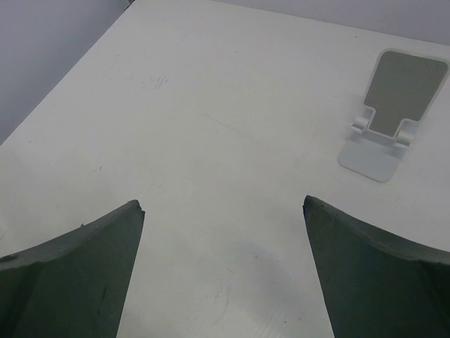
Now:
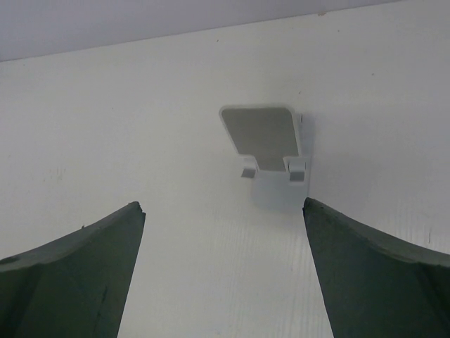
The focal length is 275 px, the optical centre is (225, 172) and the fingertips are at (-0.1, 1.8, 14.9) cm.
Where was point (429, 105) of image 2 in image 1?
out of view
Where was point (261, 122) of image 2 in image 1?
[413, 73]
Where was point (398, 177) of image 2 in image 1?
out of view
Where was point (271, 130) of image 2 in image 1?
[416, 83]
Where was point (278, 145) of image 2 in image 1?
[408, 103]
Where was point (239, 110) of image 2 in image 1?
[403, 55]
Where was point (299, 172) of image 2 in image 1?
[406, 141]
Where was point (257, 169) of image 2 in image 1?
[366, 127]
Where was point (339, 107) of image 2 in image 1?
out of view
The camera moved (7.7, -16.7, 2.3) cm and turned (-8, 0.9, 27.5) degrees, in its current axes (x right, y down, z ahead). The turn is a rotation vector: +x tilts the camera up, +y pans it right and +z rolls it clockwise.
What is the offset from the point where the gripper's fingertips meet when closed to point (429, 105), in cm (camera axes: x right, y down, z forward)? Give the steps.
Same point in image 1: out of view, so can't triangulate
Depth ≈ 27.1 cm
Right of the camera ≈ 20.3 cm
Down from the camera ≈ -6.7 cm
Offset = (right, down, depth) − fingertips = (20.3, -6.7, 27.1) − (-0.1, 1.8, 14.9) = (20.4, -8.5, 12.2) cm
Between the fingers? no
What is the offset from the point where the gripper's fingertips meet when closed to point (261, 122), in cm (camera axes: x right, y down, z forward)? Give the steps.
Same point in image 1: (413, 73)
Lens distortion: small
Corrected for the turn = (413, 73) rotated by (8, -0.9, -27.5) degrees = (341, -53)
Parallax in y = -53 − 122 = -175 px
Pixels from centre = -53 − 172 = -225 px
Depth = (focal length × move down − pixels from centre × move ahead) / parallax = (275 × (-16.7) − (-225) × 2.3) / (-175) = (-4592.5 − (-517.5)) / (-175) = -4075 / (-175) = 23.3 cm
Right of the camera = (x − centre x) × depth / focal length = (261 − 225) × 23.3 / 275 = 3.1 cm
Down from the camera = (y − centre y) × depth / focal length = (122 − 172) × 23.3 / 275 = -4.2 cm
Offset = (right, down, depth) − fingertips = (3.1, -4.2, 23.3) − (-0.1, 1.8, 14.9) = (3.2, -6.0, 8.4) cm
Between the fingers? no
